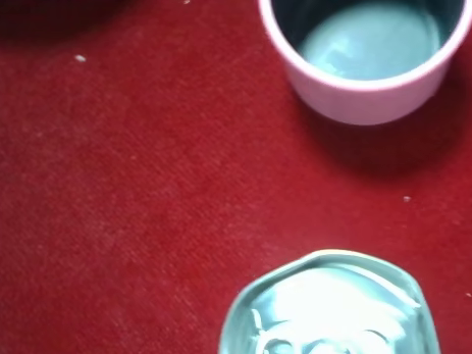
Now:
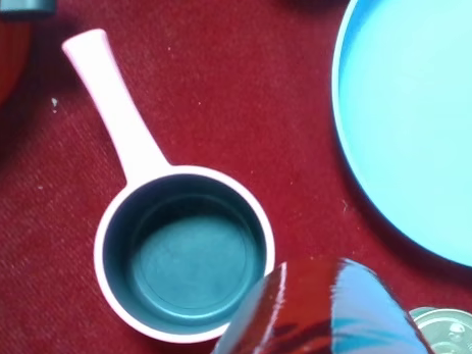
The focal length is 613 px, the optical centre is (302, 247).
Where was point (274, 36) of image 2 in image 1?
out of view
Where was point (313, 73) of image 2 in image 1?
out of view
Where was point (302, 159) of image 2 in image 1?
out of view
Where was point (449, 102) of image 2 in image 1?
out of view
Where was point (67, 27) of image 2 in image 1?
out of view
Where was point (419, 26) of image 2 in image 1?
out of view
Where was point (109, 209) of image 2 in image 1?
out of view
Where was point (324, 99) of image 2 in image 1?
out of view
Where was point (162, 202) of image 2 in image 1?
out of view
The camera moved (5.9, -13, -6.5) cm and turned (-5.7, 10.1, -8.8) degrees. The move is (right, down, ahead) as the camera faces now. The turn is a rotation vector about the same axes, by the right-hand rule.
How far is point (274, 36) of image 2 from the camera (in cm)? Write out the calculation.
In image 1: out of view, so can't triangulate
Depth by eye ≈ 36.5 cm
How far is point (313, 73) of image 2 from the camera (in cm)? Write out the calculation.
In image 1: out of view, so can't triangulate
Depth by eye ≈ 36.8 cm
